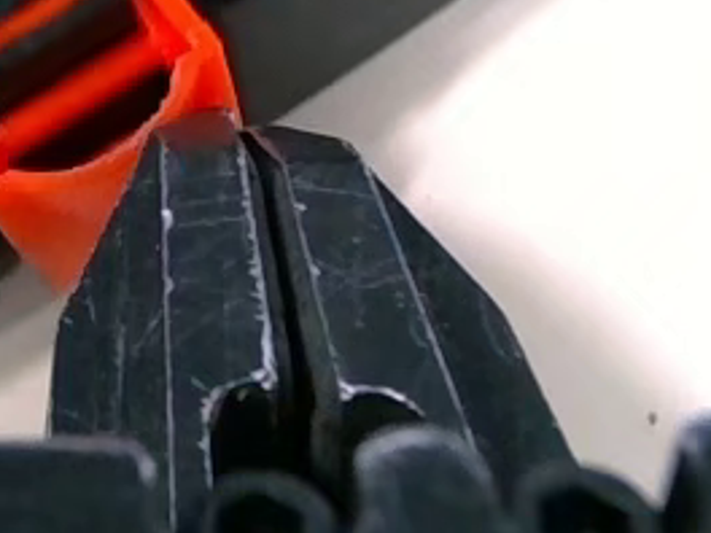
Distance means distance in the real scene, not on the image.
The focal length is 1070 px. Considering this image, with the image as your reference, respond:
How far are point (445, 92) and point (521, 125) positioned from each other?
11mm

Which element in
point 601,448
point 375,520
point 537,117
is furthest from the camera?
point 537,117

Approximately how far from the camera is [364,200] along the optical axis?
0.08m

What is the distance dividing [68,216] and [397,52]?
2.23 inches

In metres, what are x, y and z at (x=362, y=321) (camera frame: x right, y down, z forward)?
(0.000, 0.003, 0.067)

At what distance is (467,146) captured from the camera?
0.445 feet

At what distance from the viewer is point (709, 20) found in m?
0.14

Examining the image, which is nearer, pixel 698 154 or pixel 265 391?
pixel 265 391

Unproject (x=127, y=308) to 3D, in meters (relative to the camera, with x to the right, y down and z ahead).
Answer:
(-0.015, 0.003, 0.069)

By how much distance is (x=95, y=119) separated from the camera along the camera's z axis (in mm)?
108

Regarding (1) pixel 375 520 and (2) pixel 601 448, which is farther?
(2) pixel 601 448

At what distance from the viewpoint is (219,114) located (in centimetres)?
10.7

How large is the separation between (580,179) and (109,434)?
0.08 m

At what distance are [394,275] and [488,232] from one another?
0.06 meters

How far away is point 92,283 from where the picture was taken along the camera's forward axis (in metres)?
0.07

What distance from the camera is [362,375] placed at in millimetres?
64

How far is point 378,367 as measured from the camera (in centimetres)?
6.5

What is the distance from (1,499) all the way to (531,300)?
8.1 centimetres

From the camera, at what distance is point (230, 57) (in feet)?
0.39

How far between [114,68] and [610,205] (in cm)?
5.9

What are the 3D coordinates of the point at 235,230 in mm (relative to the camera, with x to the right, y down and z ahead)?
(-8, -3, 73)

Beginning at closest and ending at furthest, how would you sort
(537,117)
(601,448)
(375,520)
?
(375,520), (601,448), (537,117)
